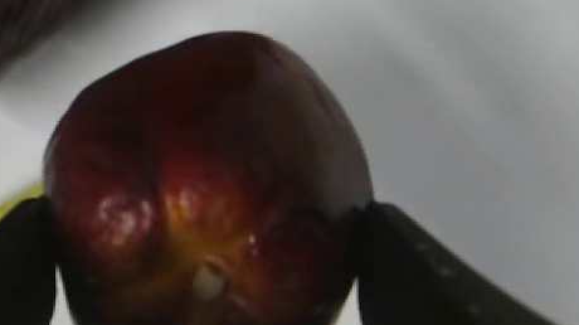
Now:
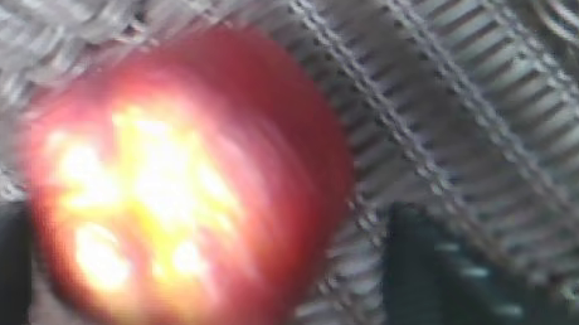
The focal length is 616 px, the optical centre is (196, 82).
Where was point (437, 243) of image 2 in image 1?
on the gripper
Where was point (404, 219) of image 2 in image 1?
on the gripper
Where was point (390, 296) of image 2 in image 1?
on the gripper
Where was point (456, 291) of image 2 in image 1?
on the gripper
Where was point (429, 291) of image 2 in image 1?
on the gripper
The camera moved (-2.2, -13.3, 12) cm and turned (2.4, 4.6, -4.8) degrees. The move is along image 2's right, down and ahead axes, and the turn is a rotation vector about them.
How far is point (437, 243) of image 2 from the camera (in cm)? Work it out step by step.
Match in image 1: it moves with the camera, so can't triangulate
Estimated depth ≈ 9.9 cm
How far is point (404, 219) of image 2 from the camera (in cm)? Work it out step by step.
Match in image 1: it moves with the camera, so can't triangulate
Estimated depth ≈ 11.0 cm
